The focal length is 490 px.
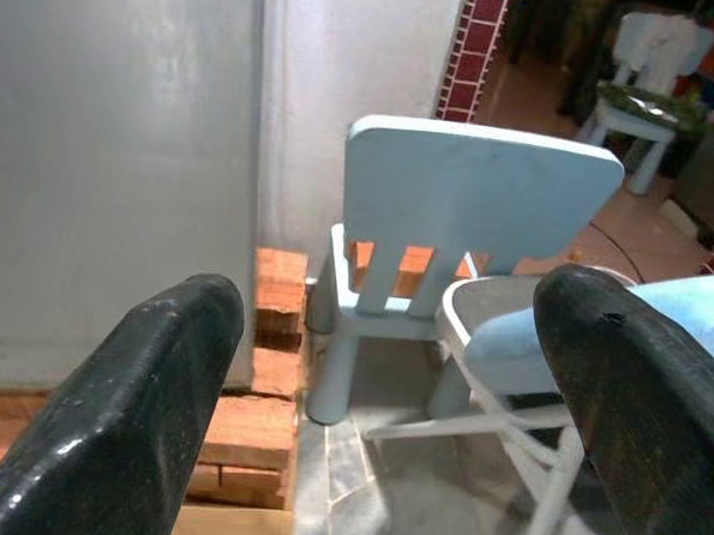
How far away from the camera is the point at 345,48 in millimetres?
858

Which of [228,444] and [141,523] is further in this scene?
[228,444]

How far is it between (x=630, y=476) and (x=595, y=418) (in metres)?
0.01

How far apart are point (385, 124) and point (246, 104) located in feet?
0.64

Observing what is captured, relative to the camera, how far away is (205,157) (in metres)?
0.48

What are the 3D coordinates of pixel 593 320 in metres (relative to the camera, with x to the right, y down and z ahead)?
(0.039, 0.009, 0.079)

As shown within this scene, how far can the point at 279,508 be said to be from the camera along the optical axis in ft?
2.38

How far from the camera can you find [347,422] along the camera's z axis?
3.036ft

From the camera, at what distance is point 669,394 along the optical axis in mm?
64

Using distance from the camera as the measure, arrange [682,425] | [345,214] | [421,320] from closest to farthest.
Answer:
[682,425] → [345,214] → [421,320]

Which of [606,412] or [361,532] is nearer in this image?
[606,412]

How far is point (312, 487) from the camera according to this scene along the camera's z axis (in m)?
0.82

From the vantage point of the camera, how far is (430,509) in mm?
823

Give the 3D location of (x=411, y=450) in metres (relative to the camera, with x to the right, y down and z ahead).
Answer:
(0.100, 0.341, 0.898)

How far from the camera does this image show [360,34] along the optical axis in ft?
2.78

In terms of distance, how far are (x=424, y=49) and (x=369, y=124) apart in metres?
0.38

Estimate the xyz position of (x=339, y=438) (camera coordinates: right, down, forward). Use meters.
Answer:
(-0.033, 0.318, 0.898)

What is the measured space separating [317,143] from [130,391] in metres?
0.93

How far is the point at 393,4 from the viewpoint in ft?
2.71

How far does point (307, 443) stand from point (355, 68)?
683mm

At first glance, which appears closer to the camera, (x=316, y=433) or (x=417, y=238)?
(x=417, y=238)

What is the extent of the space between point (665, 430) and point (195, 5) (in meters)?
0.44

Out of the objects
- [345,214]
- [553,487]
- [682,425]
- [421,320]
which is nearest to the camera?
[682,425]
